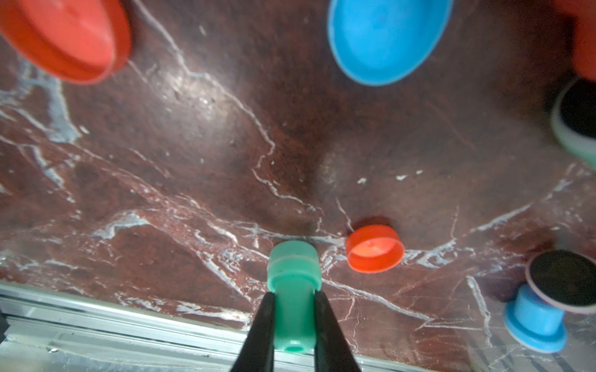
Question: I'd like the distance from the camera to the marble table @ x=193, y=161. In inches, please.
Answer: about 3.1 inches

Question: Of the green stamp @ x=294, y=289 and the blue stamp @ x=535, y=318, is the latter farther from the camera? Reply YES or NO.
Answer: YES

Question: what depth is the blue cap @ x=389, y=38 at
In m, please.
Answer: about 0.054 meters

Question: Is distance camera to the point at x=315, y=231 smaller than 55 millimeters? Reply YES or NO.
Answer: NO

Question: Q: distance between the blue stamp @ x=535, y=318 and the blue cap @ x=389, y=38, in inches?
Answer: about 6.9 inches

